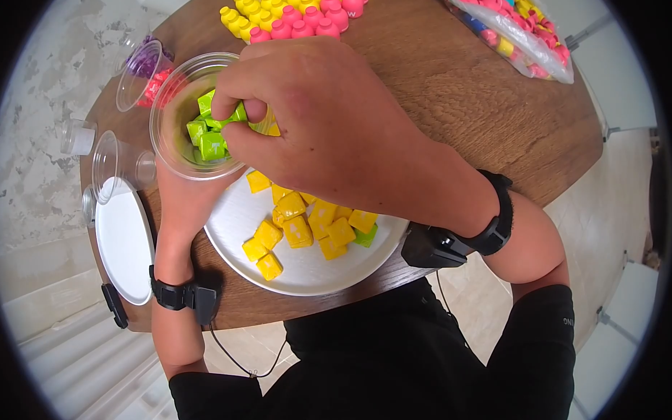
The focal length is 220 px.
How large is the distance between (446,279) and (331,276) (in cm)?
98.8

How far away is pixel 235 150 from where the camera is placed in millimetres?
107

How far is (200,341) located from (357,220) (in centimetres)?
29.9

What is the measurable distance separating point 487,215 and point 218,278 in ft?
0.956

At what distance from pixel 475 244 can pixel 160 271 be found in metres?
0.306

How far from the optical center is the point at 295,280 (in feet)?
0.726

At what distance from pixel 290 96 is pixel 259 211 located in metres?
0.168

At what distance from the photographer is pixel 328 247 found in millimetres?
210

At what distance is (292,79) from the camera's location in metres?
0.070

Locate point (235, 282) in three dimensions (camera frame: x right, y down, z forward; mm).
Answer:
(-124, 90, 245)

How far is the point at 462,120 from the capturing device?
20.5 cm

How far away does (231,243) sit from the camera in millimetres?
221

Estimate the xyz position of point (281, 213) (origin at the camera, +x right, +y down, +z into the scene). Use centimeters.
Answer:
(-5.2, 0.3, 21.2)

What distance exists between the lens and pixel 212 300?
0.217 metres

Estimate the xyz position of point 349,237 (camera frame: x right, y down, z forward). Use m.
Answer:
(0.012, 0.025, 0.204)

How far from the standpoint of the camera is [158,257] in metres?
0.187

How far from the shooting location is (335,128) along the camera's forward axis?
0.084 m

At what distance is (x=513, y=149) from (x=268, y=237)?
0.301 m
